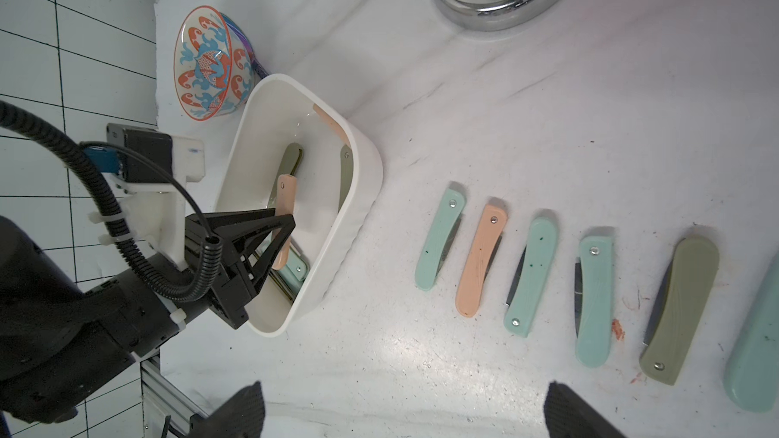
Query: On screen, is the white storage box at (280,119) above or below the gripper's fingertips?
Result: Above.
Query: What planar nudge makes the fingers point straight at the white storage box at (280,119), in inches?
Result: Left by 5.6 in / up by 2.0 in.
